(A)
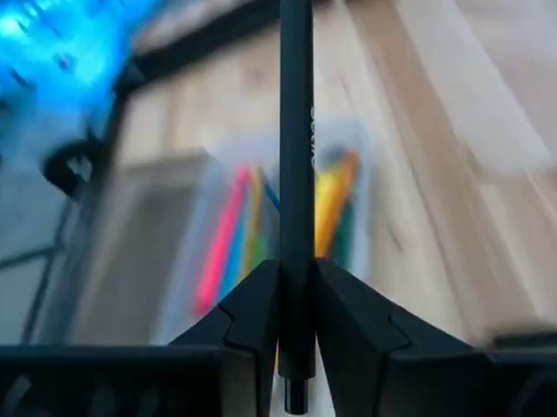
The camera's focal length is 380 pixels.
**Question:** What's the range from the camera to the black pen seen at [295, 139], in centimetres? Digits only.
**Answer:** 10.3

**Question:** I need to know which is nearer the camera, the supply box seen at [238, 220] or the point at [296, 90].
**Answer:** point at [296, 90]

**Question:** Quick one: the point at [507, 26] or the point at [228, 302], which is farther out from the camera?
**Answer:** point at [507, 26]

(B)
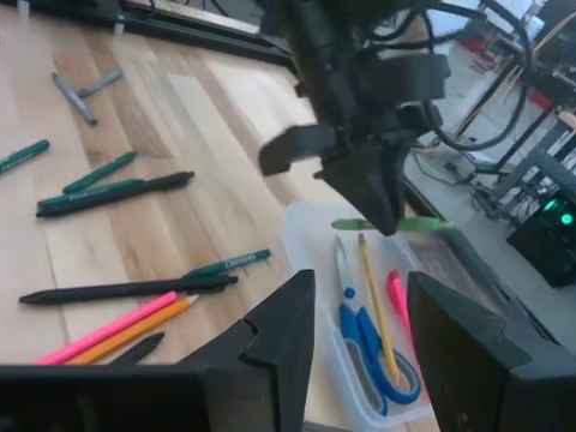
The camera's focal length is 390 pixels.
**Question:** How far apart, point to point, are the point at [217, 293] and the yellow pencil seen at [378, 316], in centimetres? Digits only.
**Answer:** 14.7

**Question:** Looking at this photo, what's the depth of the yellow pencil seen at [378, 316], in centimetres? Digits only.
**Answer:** 35.4

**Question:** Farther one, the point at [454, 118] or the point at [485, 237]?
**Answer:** point at [454, 118]

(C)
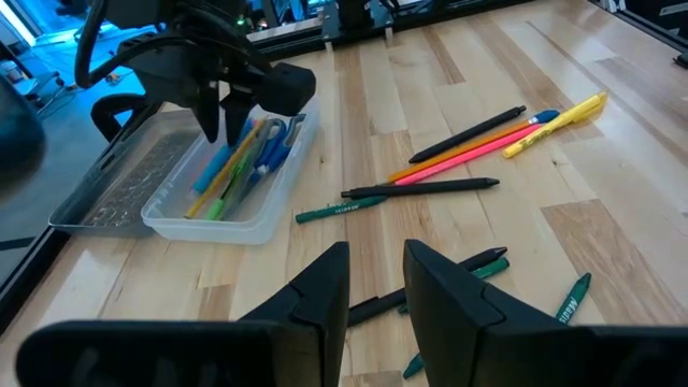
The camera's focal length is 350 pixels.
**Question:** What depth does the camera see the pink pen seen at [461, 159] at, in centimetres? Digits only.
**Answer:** 34.1

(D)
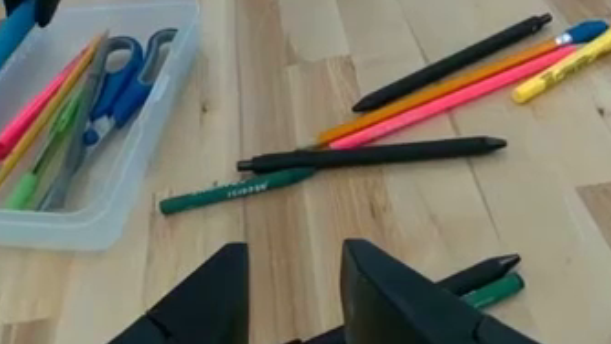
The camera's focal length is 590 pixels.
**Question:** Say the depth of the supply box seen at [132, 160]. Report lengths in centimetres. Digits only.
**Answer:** 32.6

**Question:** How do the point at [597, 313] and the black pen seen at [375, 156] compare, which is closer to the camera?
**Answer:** point at [597, 313]

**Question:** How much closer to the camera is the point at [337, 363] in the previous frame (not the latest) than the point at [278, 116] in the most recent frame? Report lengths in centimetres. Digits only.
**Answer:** 29.5

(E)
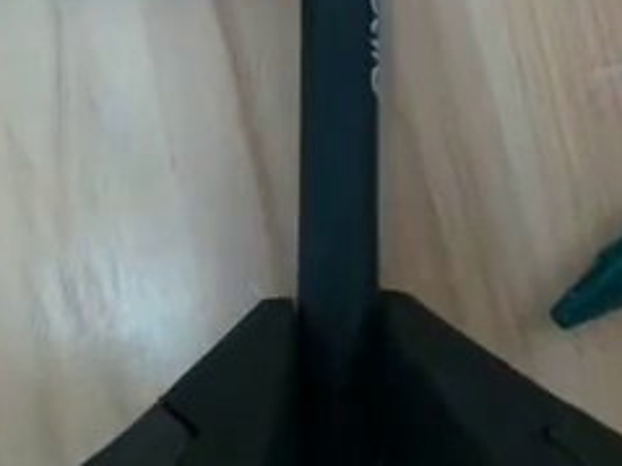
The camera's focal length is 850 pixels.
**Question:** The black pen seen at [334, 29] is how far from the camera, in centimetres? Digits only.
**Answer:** 8.9

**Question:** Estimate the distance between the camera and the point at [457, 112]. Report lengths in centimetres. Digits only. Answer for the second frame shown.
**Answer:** 358.7

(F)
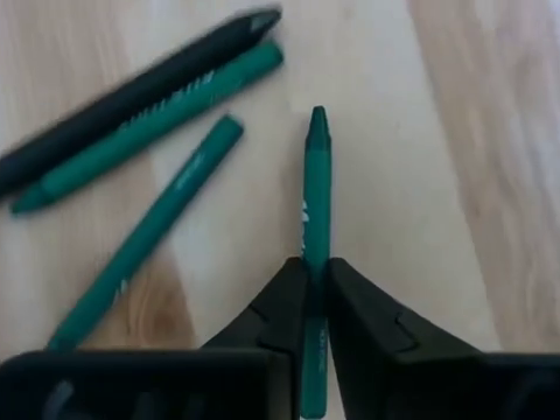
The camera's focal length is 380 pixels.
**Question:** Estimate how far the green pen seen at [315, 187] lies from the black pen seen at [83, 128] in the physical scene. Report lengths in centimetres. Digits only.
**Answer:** 6.1

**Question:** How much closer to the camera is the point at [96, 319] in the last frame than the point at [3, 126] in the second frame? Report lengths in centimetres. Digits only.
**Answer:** 26.2

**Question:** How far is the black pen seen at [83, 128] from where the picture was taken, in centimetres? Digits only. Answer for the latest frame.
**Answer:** 9.7

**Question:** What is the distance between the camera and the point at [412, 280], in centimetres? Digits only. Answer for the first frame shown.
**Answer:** 23.3

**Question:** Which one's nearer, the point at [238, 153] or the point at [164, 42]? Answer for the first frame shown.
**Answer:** point at [238, 153]

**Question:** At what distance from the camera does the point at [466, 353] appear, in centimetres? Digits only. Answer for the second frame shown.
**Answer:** 6.8

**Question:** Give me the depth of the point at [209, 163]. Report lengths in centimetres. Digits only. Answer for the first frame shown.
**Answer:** 31.4

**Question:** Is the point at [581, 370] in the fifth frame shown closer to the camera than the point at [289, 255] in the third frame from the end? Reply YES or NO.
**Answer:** YES

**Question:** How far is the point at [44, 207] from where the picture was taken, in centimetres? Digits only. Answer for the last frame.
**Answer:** 9.9

